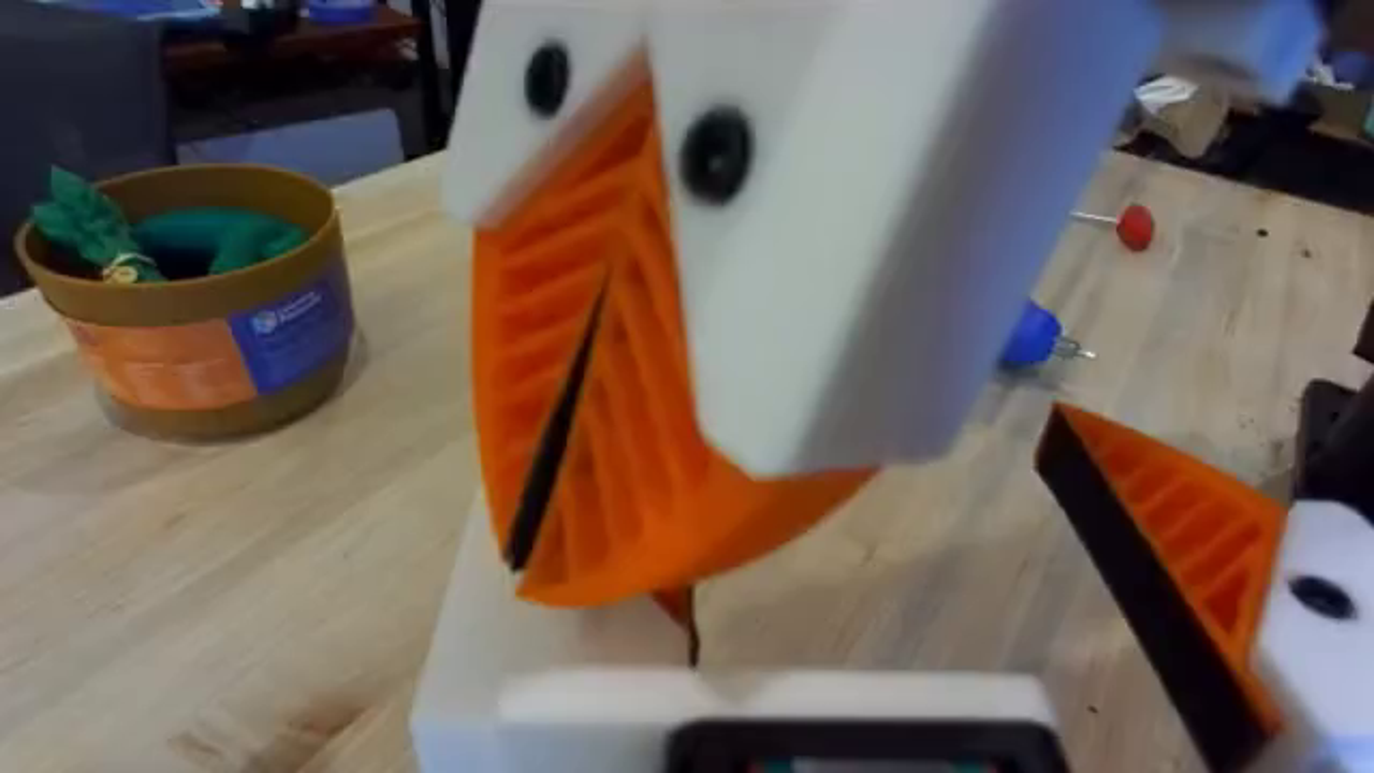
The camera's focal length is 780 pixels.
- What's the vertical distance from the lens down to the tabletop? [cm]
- It's 28.3 cm up.
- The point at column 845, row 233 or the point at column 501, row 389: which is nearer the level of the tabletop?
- It's the point at column 501, row 389.
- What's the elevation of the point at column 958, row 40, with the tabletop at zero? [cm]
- It's 27.0 cm up.
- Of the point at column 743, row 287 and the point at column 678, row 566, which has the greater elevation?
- The point at column 743, row 287 is higher.
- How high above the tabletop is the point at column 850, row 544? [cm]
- Its height is 0.0 cm.
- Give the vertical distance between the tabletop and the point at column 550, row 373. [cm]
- Its height is 21.3 cm.
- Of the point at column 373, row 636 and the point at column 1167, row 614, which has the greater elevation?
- It's the point at column 1167, row 614.
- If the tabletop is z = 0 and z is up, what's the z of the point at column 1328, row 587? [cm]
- It's 18.0 cm up.
